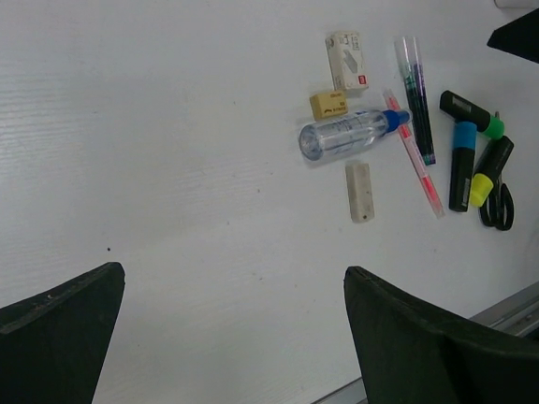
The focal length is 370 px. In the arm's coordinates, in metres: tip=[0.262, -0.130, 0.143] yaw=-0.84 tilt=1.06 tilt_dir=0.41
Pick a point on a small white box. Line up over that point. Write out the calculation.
Small white box: pixel (343, 46)
Spot straight below the gripper: (150, 267)
Offset right in the picture ≈ 0.167 m
Offset up in the picture ≈ 0.205 m
Picture right, in the arm's axes = (cos(yaw), sin(yaw)) = (cos(-0.84), sin(-0.84)) = (0.667, -0.745)
Picture up, in the arm's axes = (-sin(yaw), cos(yaw)) = (0.745, 0.667)
Move = offset right × picture right + offset up × picture up = 0.167 × (0.667, -0.745) + 0.205 × (0.745, 0.667) = (0.264, 0.012) m
Goal = tip + move = (0.262, -0.130) + (0.264, 0.012) = (0.526, -0.118) m
Distance to move = √(0.264² + 0.012²) = 0.264 m
Lined up already (within 0.02 m)? 0.264 ≥ 0.02, so no
